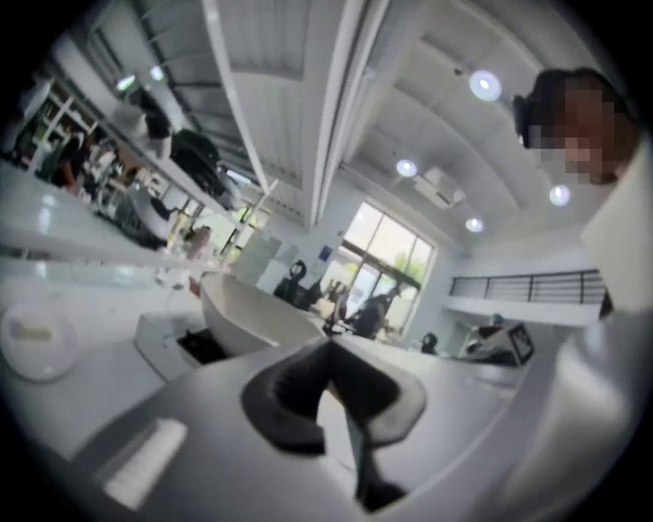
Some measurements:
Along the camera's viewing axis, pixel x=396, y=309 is 16.2 ft out.
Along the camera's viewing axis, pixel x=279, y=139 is 6.4 ft out.
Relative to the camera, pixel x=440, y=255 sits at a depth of 16.9 ft.
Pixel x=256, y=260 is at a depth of 12.8 ft.
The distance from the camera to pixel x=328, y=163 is 6.8 ft.
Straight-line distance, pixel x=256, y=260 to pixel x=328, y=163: 9.9 ft.
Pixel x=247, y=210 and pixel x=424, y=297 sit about 22.1 ft from each other.
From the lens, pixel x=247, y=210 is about 15.1 ft away.
